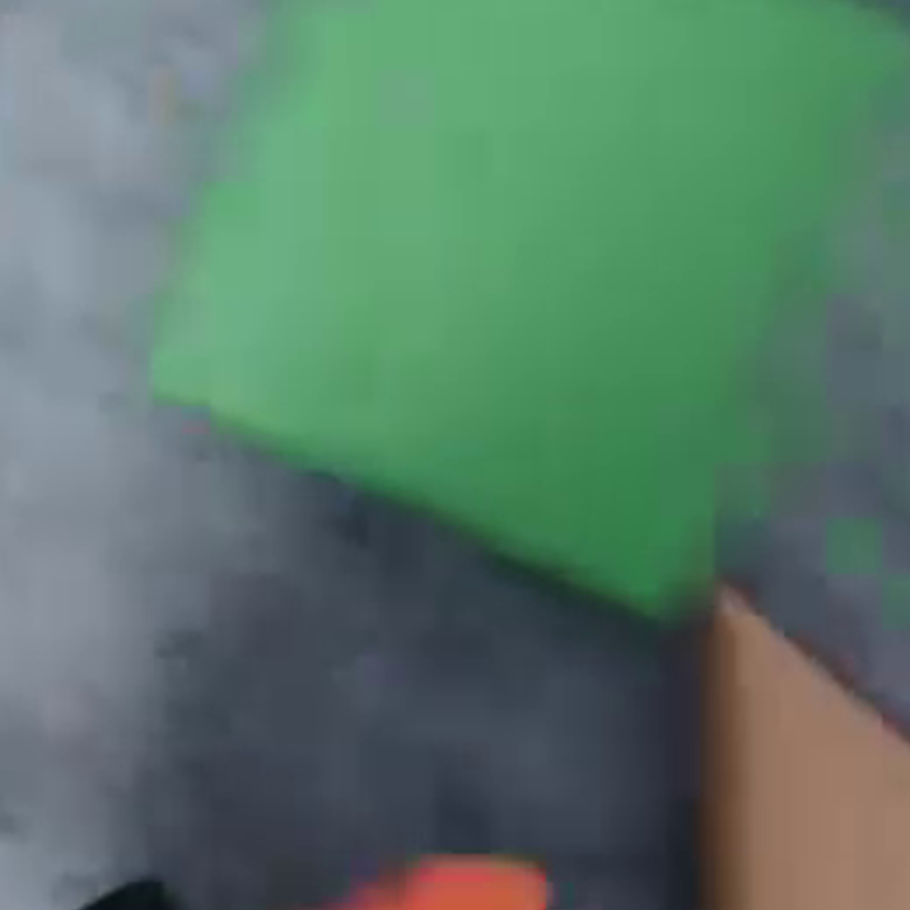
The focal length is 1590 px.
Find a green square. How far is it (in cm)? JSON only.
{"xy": [547, 232], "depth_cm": 8.9}
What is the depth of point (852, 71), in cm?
8.5
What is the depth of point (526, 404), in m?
0.09
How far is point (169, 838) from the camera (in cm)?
11.8
